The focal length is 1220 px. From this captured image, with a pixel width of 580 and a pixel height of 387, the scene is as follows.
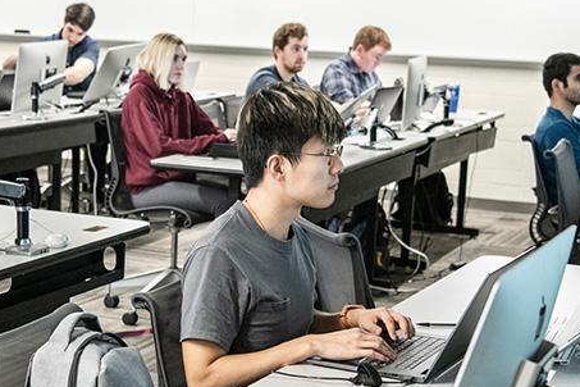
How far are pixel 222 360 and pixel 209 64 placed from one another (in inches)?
283

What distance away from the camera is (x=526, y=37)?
8536 mm

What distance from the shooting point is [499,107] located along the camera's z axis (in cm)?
866

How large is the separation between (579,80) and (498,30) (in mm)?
3381

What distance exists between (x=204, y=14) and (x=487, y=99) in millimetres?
2242

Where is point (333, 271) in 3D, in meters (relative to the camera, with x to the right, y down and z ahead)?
(0.10, 0.19, 2.95)

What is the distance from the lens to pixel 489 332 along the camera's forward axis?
1.35 meters

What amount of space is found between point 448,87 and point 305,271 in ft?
15.6

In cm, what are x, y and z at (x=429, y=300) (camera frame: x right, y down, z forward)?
(34, 27, 306)

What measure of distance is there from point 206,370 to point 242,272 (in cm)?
21

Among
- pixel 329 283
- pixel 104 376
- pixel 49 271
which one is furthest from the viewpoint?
pixel 49 271

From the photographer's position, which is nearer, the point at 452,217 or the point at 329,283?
the point at 329,283

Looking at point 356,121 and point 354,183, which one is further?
point 356,121

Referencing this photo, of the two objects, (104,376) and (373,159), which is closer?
(104,376)

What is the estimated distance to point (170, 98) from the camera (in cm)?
558

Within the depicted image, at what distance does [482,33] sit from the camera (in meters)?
8.65

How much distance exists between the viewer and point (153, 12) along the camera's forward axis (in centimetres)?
949

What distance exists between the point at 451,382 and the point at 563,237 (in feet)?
2.49

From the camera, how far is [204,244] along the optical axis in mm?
2412

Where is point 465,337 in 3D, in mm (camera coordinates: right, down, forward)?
(288, 238, 2042)

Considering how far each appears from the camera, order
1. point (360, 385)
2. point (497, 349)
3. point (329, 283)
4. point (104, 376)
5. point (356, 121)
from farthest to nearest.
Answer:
point (356, 121) > point (329, 283) > point (360, 385) > point (104, 376) > point (497, 349)

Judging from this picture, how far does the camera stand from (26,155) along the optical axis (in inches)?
248

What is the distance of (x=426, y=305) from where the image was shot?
301cm
